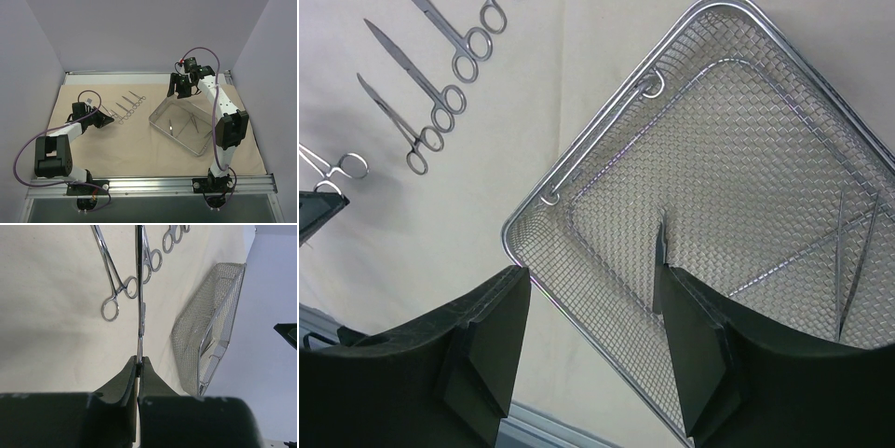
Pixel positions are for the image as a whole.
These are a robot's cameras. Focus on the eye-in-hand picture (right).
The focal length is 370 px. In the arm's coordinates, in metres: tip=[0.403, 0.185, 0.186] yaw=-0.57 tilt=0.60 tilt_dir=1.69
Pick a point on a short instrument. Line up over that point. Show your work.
Short instrument: pixel (659, 261)
Where the gripper would land: (677, 165)
Offset right in the picture ≈ -0.007 m
Offset up in the picture ≈ -0.090 m
Picture right, in the arm's axes = (cos(yaw), sin(yaw)) = (cos(-0.57), sin(-0.57)) = (0.842, -0.540)
Picture up, in the arm's axes = (-sin(yaw), cos(yaw)) = (0.540, 0.842)
Move = offset right * picture right + offset up * picture up = -0.007 * (0.842, -0.540) + (-0.090) * (0.540, 0.842) = (-0.054, -0.072) m
Goal = tip + move = (0.403, 0.185) + (-0.054, -0.072) = (0.349, 0.113) m
Distance to move = sqrt((-0.054)^2 + (-0.072)^2) = 0.090 m
Lined up before moving (within 0.02 m)? 0.090 >= 0.02, so no
